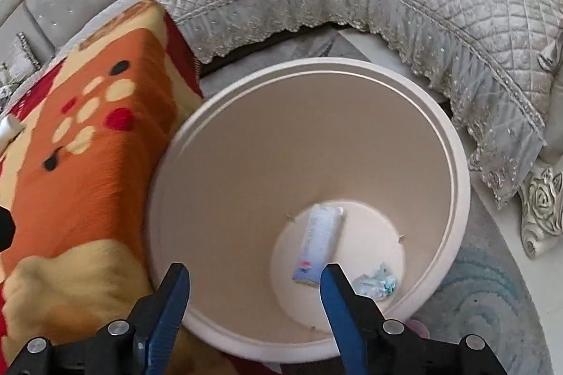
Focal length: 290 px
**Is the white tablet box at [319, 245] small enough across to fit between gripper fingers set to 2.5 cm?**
no

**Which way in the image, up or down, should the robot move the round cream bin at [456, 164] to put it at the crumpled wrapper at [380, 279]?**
down

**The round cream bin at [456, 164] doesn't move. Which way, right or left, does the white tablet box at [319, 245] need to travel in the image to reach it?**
right

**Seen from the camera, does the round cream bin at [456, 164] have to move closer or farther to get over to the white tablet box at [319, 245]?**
farther

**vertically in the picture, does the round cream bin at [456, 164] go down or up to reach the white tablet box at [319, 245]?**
down

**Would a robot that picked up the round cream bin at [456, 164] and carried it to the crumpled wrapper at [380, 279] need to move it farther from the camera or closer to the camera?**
farther

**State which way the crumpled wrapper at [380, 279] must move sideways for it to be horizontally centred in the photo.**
left

